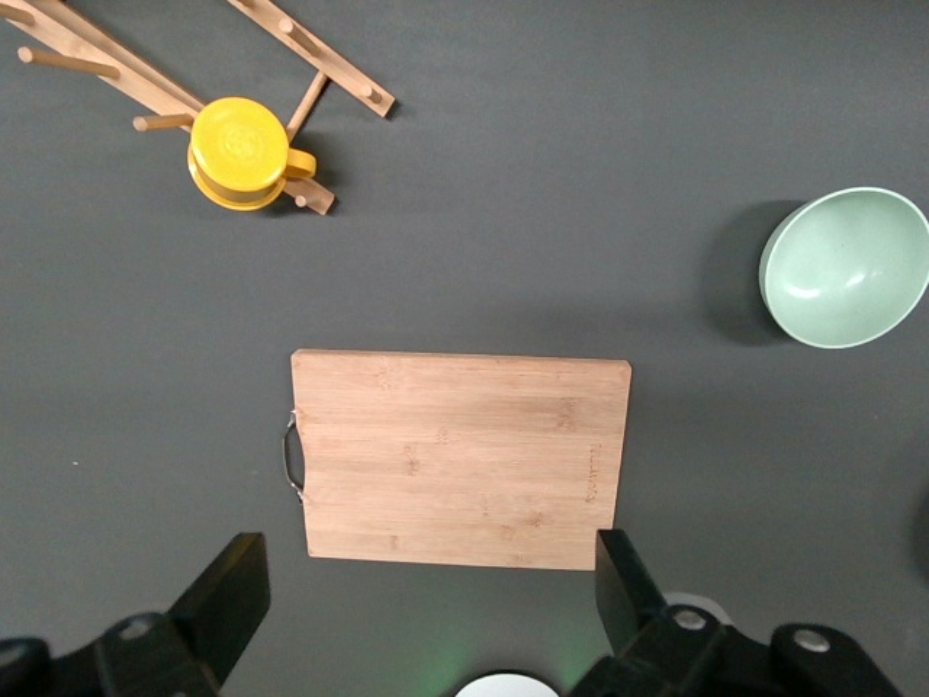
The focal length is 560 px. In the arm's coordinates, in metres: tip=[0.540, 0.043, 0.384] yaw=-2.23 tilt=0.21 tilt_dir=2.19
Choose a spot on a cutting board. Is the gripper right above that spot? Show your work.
Cutting board: pixel (462, 456)
Going straight down, the gripper lands at: (481, 304)
Offset right in the picture ≈ -0.020 m
Offset up in the picture ≈ -0.155 m
Picture right, in the arm's axes = (cos(yaw), sin(yaw)) = (cos(-2.23), sin(-2.23)) = (-0.612, -0.790)
Picture up, in the arm's axes = (-sin(yaw), cos(yaw)) = (0.790, -0.612)
Move = offset right × picture right + offset up × picture up = -0.020 × (-0.612, -0.790) + (-0.155) × (0.790, -0.612) = (-0.110, 0.111) m
New position = tip + move = (0.540, 0.043) + (-0.110, 0.111) = (0.430, 0.154) m
Length of the move = √((-0.110)² + 0.111²) = 0.156 m
Lined up (within 0.02 m)? 0.156 ≥ 0.02, so no
